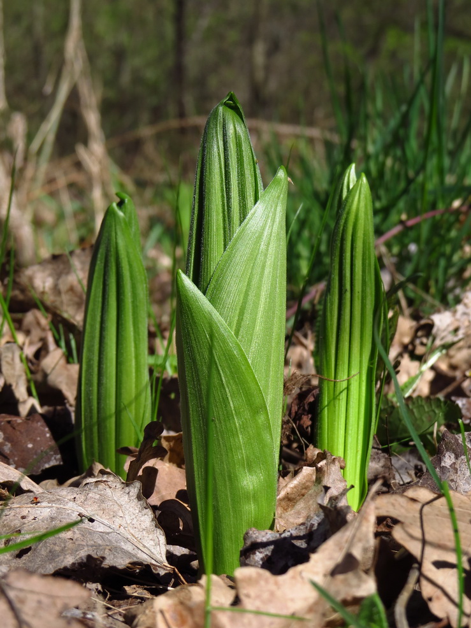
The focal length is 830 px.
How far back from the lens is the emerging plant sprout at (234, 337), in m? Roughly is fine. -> approximately 0.30 metres
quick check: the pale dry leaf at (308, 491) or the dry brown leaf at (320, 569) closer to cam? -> the dry brown leaf
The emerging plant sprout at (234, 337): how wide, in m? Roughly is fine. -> approximately 0.04 metres
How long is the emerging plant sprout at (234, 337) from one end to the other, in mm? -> approximately 179 millimetres
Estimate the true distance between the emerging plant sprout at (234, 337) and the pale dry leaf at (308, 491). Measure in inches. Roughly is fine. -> approximately 4 inches
